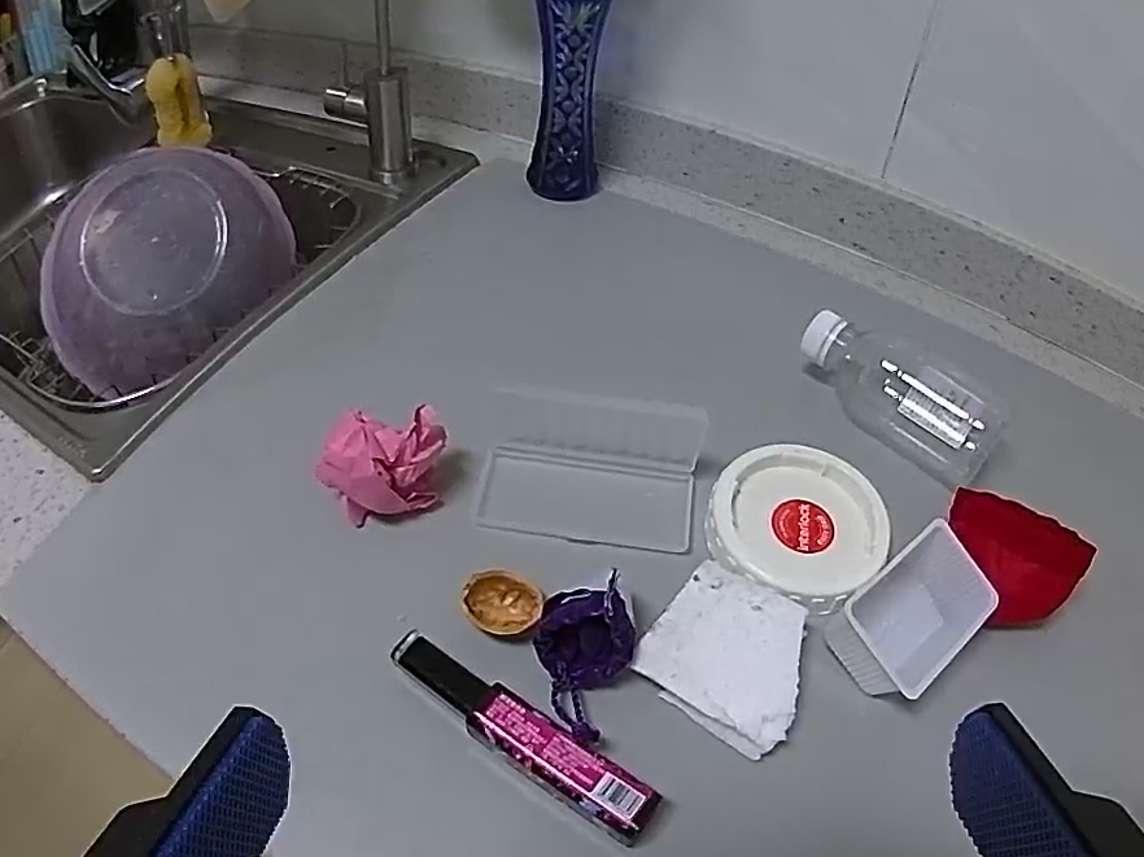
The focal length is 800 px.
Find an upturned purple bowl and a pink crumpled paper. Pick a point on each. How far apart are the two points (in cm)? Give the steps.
Upturned purple bowl: pixel (167, 293), depth ~ 45.8 cm
Pink crumpled paper: pixel (384, 464), depth ~ 35.6 cm
Gap across the image ~ 22.9 cm
Depth gap = 45.8 - 35.6 = 10.2 cm
Straight-line distance = sqrt(gap across the image**2 + depth gap**2) = sqrt(22.9**2 + 10.2**2) = 25.1 cm
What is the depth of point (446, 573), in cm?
37.2
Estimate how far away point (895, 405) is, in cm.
46.8
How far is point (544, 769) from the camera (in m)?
0.296
